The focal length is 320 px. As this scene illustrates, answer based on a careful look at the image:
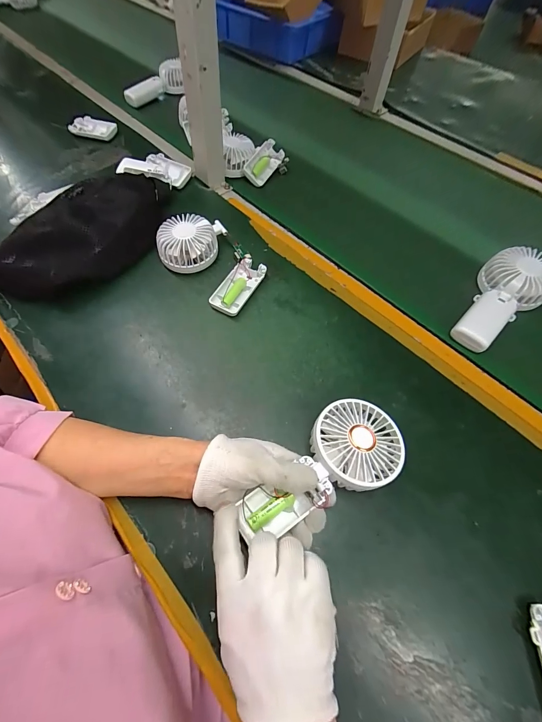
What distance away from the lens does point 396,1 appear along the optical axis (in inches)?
21.89

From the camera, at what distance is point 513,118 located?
0.872 metres

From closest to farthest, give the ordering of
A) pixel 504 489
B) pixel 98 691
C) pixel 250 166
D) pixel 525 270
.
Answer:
pixel 98 691 < pixel 504 489 < pixel 525 270 < pixel 250 166

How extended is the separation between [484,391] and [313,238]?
350 millimetres

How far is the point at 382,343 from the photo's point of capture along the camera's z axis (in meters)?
0.440

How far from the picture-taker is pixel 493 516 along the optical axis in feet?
1.134

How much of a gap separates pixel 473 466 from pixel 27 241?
1.999 ft

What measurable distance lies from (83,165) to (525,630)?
86.4cm

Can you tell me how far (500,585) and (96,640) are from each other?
1.122ft

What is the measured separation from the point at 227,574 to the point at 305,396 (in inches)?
8.14

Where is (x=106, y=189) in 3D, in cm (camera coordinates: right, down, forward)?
(-23.4, -24.2, 42.8)

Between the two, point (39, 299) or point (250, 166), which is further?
point (250, 166)

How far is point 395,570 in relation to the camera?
1.045 feet

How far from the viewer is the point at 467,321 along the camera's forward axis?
437mm

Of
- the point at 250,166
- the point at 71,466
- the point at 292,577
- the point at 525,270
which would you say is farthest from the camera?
the point at 250,166

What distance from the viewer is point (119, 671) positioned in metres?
0.196

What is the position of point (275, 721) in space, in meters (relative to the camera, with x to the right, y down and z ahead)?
(0.001, 0.226, 0.205)

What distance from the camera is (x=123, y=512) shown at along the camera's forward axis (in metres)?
0.323

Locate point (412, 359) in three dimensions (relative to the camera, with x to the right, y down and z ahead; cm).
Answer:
(17.8, -0.2, 42.9)

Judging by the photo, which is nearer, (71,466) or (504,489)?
(71,466)

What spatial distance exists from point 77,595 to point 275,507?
0.546 ft

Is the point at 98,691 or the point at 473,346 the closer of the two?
the point at 98,691

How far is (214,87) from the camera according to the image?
43.8cm
